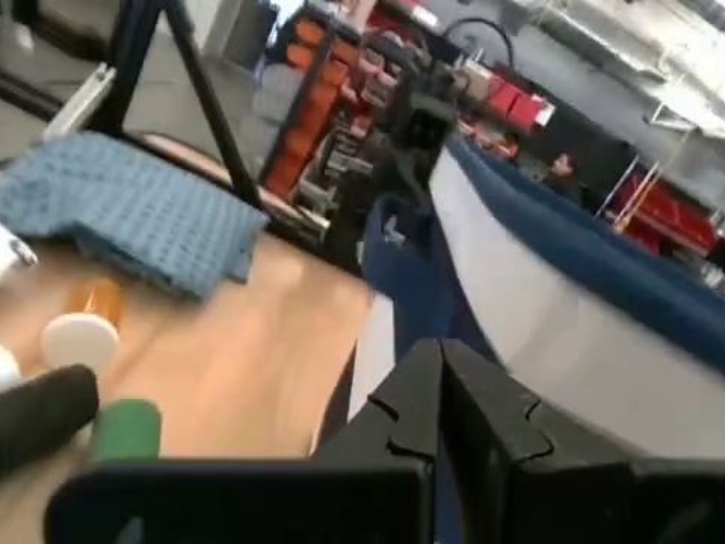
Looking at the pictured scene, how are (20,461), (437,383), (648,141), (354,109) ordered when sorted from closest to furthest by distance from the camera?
(437,383) → (20,461) → (354,109) → (648,141)

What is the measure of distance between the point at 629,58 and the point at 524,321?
172.75 inches

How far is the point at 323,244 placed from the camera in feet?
2.33

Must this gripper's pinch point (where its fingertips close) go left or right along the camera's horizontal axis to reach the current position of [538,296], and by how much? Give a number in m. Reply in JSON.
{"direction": "right", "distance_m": 0.029}

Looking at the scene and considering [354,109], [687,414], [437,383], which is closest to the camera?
[437,383]

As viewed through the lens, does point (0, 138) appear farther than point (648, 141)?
No

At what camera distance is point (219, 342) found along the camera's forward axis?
440mm

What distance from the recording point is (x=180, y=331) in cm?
42.7

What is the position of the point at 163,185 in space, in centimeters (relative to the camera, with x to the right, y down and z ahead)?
(-21.3, -9.3, 53.5)

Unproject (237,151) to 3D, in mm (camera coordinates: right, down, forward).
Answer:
(-169, -164, 675)

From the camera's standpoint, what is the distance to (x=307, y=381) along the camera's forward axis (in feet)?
1.48

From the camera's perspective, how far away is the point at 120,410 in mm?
289

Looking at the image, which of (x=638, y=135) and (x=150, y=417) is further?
(x=638, y=135)

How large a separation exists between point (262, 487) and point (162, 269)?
429 millimetres

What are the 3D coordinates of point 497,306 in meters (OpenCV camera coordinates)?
(0.040, 0.010, 0.141)

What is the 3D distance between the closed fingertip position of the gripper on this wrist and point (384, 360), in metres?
0.13

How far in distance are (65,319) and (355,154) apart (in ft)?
0.98

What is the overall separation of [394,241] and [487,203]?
54 mm

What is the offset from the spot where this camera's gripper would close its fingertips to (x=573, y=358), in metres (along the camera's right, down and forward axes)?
(0.033, 0.001, 0.003)

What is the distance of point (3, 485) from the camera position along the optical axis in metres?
0.26

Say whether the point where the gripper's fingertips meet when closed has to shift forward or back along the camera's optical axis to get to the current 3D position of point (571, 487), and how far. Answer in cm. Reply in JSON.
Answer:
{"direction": "back", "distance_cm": 6.5}

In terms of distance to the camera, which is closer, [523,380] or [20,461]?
[523,380]

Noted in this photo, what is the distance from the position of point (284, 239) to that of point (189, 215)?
21.6cm

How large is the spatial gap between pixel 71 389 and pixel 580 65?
14.306 feet

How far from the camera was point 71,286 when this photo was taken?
41.3 centimetres

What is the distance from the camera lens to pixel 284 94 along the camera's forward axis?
248.3 centimetres

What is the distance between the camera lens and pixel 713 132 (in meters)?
3.75
